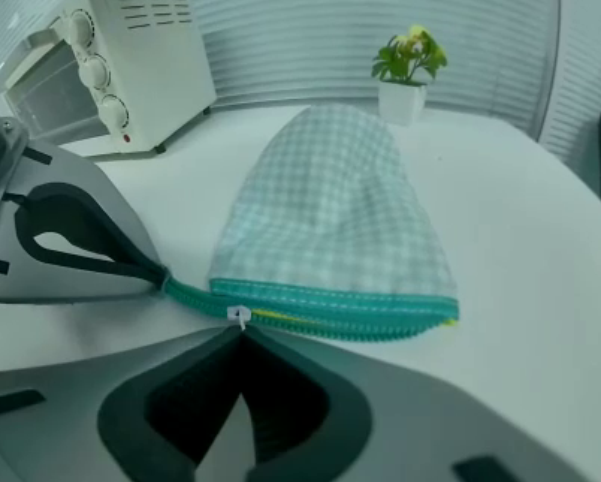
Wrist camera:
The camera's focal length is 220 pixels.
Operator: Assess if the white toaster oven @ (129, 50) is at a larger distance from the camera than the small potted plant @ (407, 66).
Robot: No.
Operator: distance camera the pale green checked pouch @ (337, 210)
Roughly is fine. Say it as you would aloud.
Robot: Seventeen centimetres.
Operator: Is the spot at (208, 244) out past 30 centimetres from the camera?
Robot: No.
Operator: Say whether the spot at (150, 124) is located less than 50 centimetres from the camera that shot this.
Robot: Yes.
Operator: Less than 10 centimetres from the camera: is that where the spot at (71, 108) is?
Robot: No.
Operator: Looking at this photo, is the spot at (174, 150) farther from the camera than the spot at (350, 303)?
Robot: Yes.
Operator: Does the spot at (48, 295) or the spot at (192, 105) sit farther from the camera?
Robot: The spot at (192, 105).
